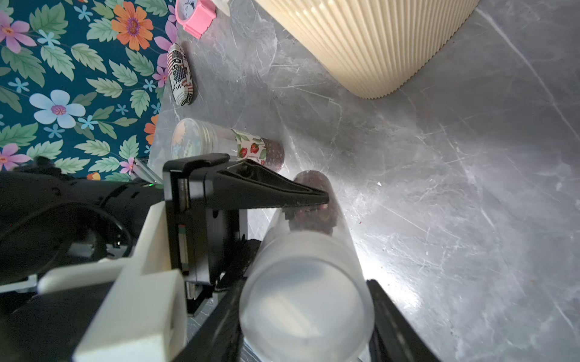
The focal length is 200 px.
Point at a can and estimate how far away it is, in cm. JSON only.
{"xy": [180, 75], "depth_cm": 50.1}
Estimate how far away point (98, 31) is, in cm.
51.2
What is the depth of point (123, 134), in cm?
63.5
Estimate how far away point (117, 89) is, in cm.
58.1
